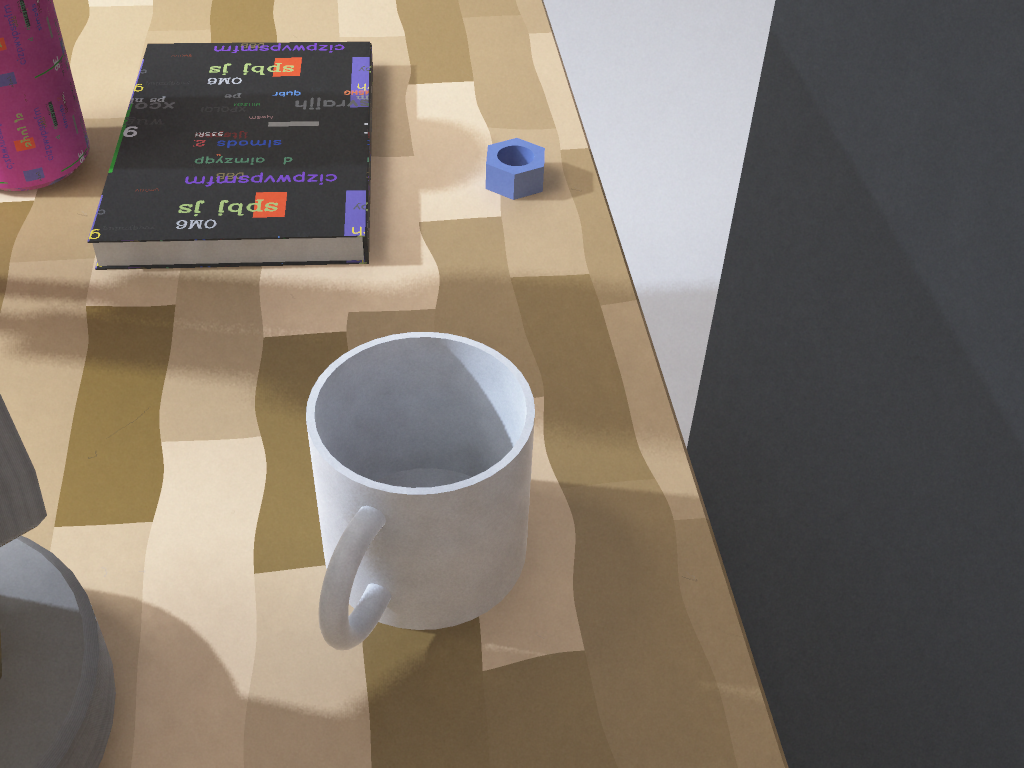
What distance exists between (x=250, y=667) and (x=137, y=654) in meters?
0.043

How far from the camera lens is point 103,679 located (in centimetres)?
40.0

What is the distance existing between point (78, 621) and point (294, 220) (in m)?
0.260

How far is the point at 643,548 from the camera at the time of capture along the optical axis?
0.475 meters

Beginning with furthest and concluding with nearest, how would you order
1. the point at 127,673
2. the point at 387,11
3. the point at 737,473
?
1. the point at 737,473
2. the point at 387,11
3. the point at 127,673

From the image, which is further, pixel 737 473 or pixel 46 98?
pixel 737 473

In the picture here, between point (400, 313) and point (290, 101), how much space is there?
18.3 centimetres

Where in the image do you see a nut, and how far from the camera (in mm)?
(515,168), 640 mm

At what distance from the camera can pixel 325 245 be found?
23.43 inches

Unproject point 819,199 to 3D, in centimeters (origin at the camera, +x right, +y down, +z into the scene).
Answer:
(27.8, -16.7, 105.6)

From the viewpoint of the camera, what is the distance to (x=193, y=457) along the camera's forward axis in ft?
1.652

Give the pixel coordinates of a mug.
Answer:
(419,440)

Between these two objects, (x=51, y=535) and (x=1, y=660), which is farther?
(x=51, y=535)

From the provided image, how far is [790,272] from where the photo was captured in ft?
3.746

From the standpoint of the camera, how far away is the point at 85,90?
71.7 cm

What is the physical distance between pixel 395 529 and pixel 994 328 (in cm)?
52.3

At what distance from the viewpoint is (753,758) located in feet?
1.345

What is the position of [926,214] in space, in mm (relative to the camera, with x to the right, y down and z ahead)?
(304, -124, 856)

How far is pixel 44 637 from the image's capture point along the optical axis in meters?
0.396
